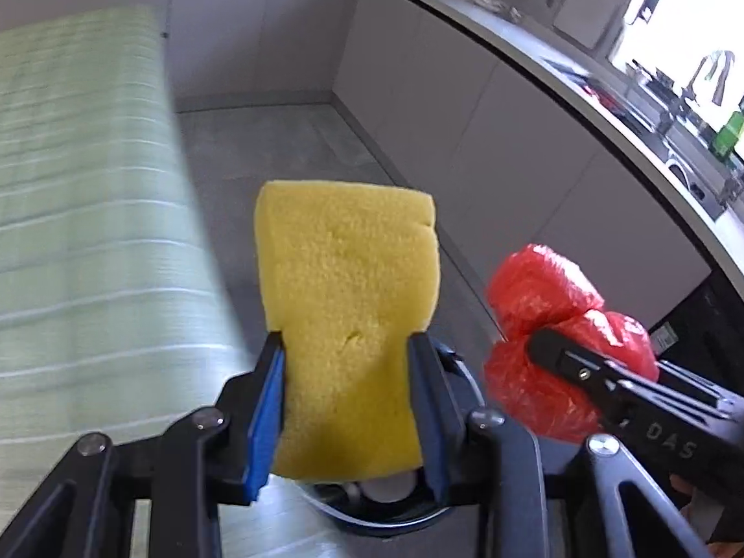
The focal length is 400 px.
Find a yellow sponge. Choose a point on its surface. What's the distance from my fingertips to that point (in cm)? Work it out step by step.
Where the fingertips would meet: at (344, 344), depth ≈ 13.1 cm
Yellow sponge: at (348, 258), depth ≈ 12.5 cm
Forward = object depth − fingertip depth = 12.5 − 13.1 = -0.6 cm
Right of the fingertips ≈ 0.1 cm
Down from the fingertips ≈ -2.9 cm
Total distance = √(forward² + right² + down²) = √((-0.6)² + 0.1² + (-2.9)²) = 3.0 cm
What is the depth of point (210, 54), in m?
1.570
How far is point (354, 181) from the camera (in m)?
1.689
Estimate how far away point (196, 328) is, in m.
0.179
